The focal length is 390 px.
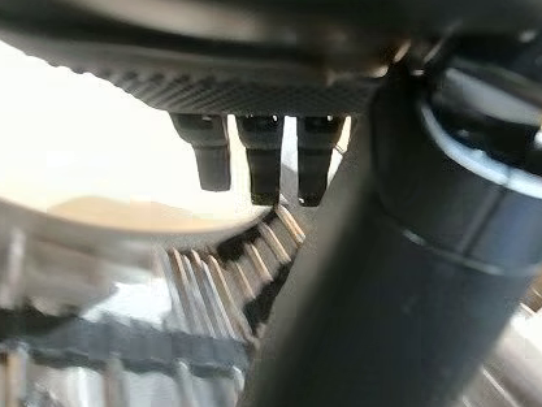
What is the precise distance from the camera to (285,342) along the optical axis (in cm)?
6.4

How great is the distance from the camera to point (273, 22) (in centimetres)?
5.1

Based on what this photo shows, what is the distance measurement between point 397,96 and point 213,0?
27mm

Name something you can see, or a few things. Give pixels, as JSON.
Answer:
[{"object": "plate", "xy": [25, 121]}]

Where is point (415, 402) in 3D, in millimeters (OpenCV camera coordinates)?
(22, 31, 57)

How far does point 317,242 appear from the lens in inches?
2.51

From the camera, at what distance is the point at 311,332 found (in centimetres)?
6.0

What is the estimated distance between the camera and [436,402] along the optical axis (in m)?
0.057

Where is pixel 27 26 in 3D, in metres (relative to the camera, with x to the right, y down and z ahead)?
(-0.030, -0.022, 0.055)

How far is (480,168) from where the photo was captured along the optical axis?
1.91 inches

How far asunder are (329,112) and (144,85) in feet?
0.109

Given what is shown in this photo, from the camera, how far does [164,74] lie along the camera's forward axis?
65mm

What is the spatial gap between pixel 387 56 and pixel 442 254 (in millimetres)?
29

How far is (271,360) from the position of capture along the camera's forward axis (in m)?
0.067

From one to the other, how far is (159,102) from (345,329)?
0.052m
